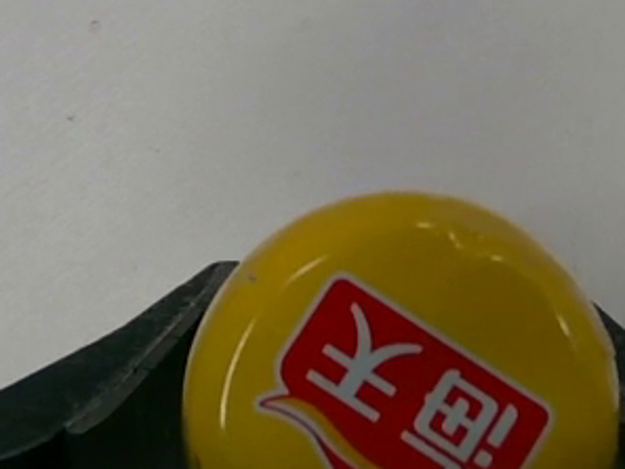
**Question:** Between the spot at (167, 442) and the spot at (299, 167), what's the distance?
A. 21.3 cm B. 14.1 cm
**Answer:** A. 21.3 cm

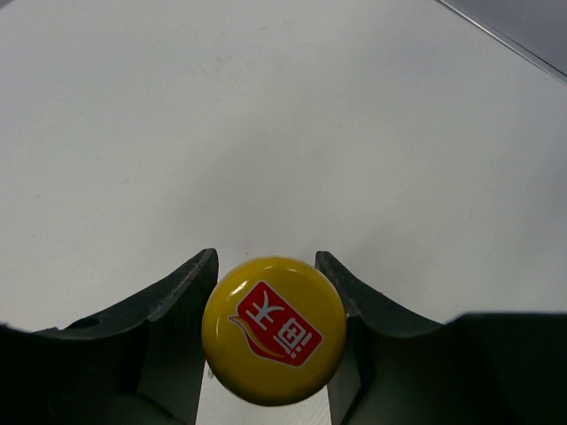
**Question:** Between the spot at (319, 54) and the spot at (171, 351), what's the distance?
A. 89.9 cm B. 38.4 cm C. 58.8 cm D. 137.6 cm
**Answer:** B. 38.4 cm

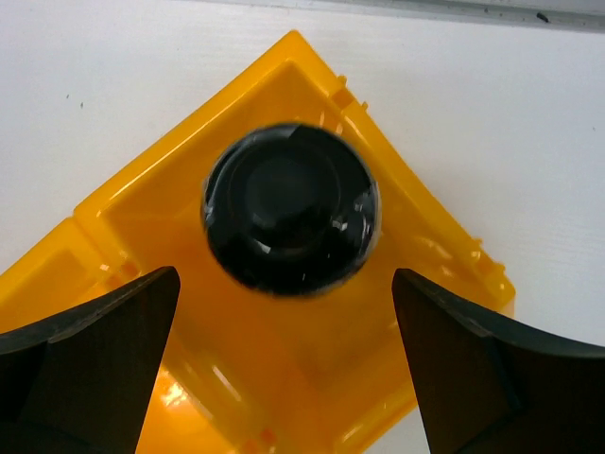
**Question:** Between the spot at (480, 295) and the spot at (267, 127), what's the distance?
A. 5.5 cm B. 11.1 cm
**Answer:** B. 11.1 cm

